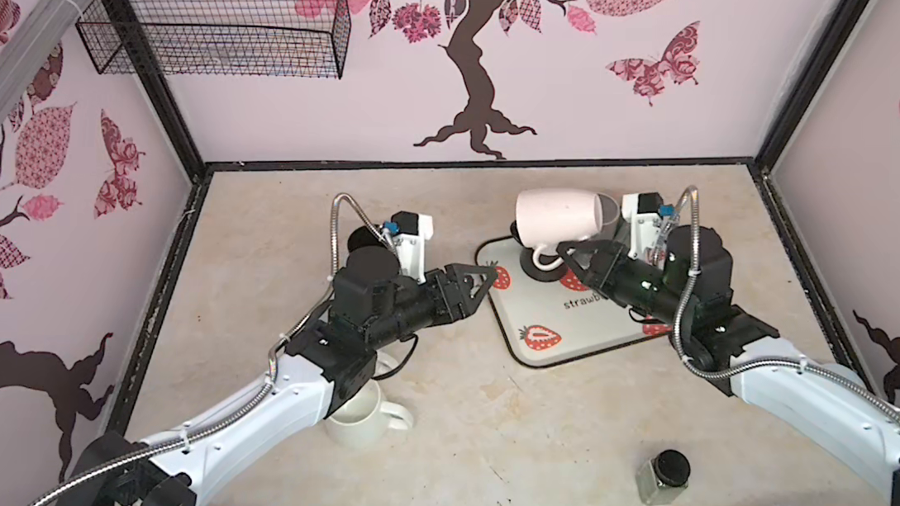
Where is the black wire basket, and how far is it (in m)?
(301, 30), 0.830 m
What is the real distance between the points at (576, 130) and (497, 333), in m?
0.485
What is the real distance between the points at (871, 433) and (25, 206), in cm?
96.2
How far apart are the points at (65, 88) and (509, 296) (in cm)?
74.6
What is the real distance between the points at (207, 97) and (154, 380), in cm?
52.3
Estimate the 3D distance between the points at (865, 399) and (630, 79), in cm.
77.1
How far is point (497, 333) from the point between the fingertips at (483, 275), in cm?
21.6
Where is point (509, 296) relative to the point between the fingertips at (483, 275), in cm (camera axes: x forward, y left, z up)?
24.8, -5.7, -6.0
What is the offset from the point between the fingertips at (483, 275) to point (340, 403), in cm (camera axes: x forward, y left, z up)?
-17.8, 15.5, -11.6
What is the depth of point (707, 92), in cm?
118.5
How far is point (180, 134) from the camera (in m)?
1.157
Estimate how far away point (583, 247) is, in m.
0.783
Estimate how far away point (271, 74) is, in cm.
89.7
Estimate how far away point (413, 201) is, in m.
1.183
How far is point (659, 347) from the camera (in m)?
0.971
